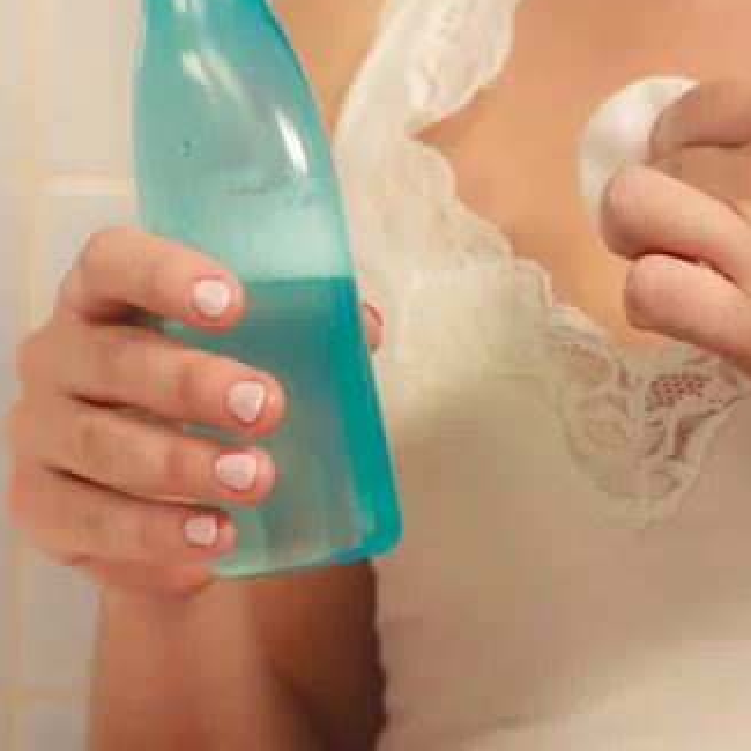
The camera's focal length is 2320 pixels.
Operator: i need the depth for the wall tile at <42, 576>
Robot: 76.1 centimeters
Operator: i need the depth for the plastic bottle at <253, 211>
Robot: 50.8 centimeters
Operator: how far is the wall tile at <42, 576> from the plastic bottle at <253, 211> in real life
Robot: 28.9 centimeters
